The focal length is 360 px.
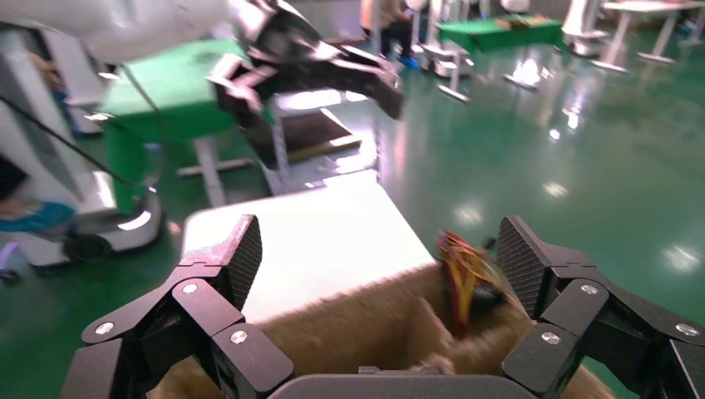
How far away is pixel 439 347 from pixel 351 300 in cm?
11.3

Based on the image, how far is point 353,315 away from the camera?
0.450 metres

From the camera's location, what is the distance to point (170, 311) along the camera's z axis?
0.097 meters

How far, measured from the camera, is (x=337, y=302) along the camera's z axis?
43.2cm

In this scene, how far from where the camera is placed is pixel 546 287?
113mm

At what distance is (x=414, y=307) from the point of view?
462mm

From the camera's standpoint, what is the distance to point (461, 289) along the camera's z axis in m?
0.429

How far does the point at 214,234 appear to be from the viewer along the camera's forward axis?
984 mm

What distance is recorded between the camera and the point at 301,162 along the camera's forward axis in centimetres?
181.7

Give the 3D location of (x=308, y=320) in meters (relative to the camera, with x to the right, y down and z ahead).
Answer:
(-0.055, 0.138, 0.429)

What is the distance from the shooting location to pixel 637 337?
8.7 centimetres

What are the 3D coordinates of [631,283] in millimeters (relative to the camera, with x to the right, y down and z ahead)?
(1263, 367, 1640)

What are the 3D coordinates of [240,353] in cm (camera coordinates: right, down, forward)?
(-2.4, 3.1, 7.5)
